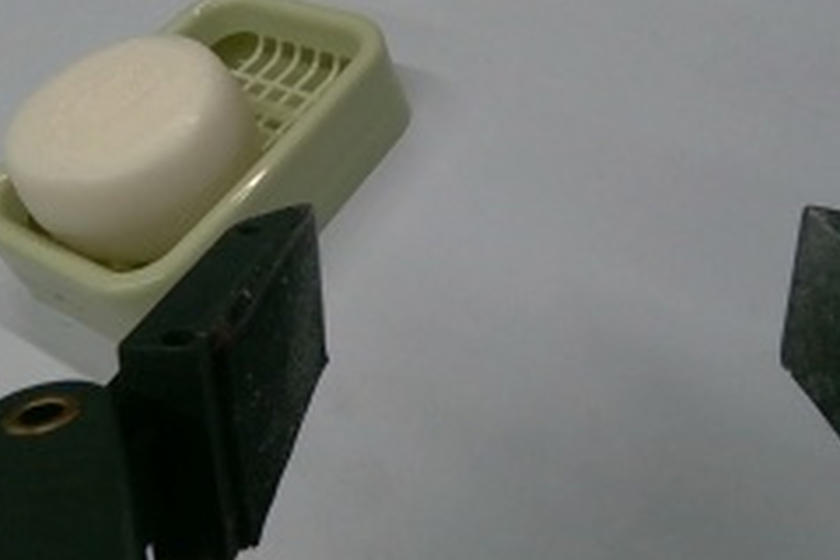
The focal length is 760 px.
Q1. Tell me if the round soap bar would slide into a 94 mm opening without touching the sides.
A1. yes

Q2. Tell me the distance between the round soap bar located at (134, 138) and the soap dish located at (306, 57).
A2. Going straight from the round soap bar located at (134, 138) to the soap dish located at (306, 57) covers 85 mm.

